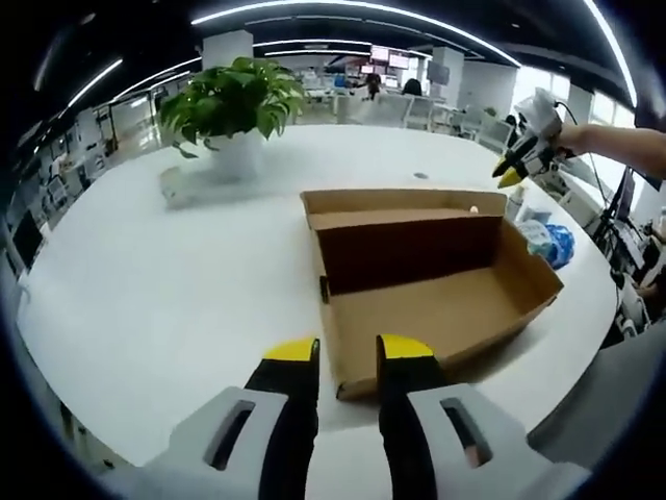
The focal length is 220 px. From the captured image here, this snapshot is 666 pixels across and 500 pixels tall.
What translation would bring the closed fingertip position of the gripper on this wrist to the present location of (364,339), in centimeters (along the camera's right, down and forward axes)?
(2.7, 5.7, 10.1)

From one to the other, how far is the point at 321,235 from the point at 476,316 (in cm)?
22.8

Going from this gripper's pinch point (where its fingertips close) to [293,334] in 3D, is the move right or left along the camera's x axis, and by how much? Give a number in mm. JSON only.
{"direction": "left", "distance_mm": 52}

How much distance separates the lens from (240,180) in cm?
49.0

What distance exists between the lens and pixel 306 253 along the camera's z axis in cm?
32.1

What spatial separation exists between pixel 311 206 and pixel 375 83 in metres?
2.114

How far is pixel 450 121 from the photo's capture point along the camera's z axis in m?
3.426

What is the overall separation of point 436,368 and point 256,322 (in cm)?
21.8

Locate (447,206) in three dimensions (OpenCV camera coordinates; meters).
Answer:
(0.217, -0.072, 0.413)

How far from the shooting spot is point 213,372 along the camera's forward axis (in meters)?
0.179

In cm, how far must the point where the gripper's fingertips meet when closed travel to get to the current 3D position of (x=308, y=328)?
12.5

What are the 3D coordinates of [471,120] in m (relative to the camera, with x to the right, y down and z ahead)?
(2.154, -2.015, 2.791)

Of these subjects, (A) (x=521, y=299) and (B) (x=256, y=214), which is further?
(B) (x=256, y=214)

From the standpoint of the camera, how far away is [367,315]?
0.816ft

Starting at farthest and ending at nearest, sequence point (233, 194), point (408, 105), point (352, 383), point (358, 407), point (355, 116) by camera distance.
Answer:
point (355, 116), point (408, 105), point (233, 194), point (358, 407), point (352, 383)

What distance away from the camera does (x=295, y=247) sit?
0.328 meters

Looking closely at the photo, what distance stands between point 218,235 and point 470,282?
1.368ft

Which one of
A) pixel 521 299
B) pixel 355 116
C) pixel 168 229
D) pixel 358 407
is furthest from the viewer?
pixel 355 116

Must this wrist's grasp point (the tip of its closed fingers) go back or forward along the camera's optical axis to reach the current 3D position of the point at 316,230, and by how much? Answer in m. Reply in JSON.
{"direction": "forward", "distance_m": 0.101}

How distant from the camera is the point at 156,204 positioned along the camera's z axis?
0.413 meters

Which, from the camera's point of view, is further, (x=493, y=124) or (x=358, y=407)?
(x=493, y=124)

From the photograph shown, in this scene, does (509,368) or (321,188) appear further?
(321,188)

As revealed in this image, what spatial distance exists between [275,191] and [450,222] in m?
0.353

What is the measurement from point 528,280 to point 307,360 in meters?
0.318

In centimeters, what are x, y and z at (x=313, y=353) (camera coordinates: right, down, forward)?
(-1.3, 5.1, 9.2)

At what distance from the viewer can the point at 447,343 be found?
0.218 m

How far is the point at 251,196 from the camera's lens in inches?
17.16
